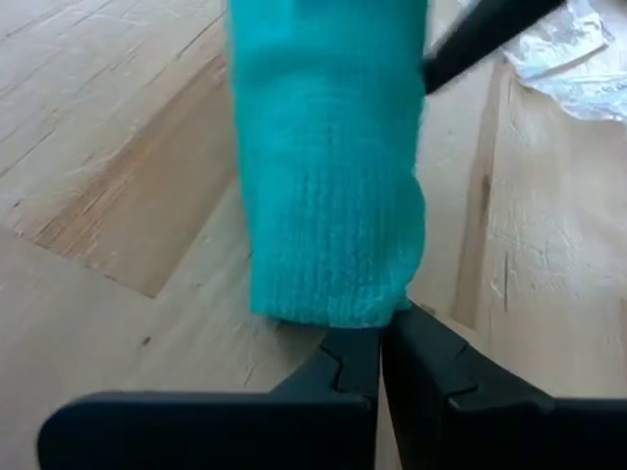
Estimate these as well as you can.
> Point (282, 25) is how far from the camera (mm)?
95 mm
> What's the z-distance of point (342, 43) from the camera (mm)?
92 mm
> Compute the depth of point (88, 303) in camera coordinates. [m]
0.091 m
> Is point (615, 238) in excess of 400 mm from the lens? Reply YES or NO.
NO
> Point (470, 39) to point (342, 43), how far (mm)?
32 mm
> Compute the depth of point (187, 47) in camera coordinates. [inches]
5.4 in
